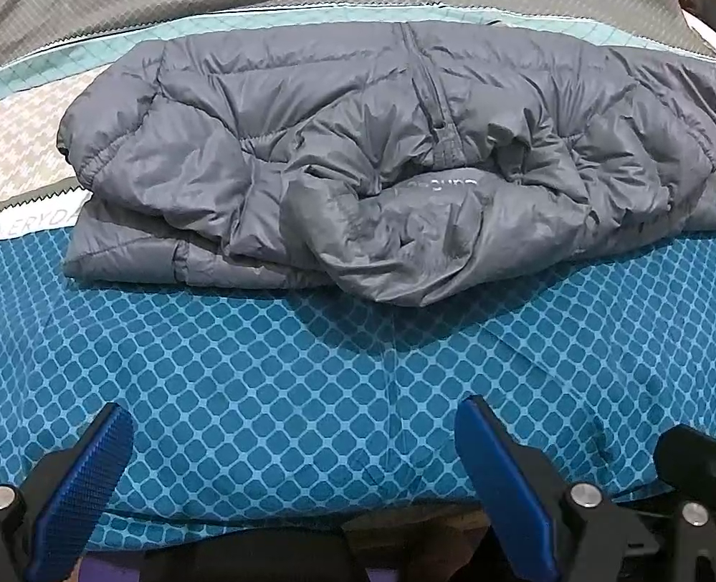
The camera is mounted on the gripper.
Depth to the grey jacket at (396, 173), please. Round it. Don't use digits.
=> twenty-five centimetres
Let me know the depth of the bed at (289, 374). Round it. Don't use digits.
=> twenty-three centimetres
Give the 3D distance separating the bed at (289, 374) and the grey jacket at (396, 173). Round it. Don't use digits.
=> thirteen centimetres
